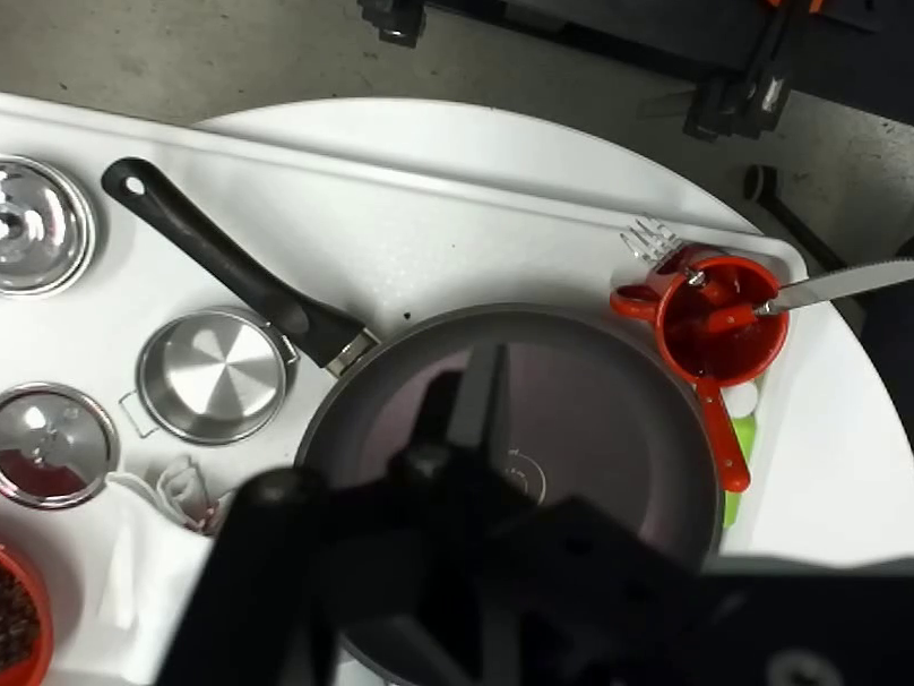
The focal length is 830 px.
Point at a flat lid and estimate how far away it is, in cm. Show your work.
Location: (46, 445)
Edge pixels: (41, 383), (51, 510)
Apparent size = sqrt((51 - 41)**2 + (510 - 383)**2) = 127 px
Physical size ~ 9.3 cm
Distance = focal length * physical size / apparent size = 830 * 9.3 / 127 = 60.8 cm
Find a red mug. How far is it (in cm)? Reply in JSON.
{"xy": [721, 319], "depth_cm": 57.5}
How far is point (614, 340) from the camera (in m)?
0.56
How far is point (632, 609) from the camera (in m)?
0.08
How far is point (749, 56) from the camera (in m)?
0.47
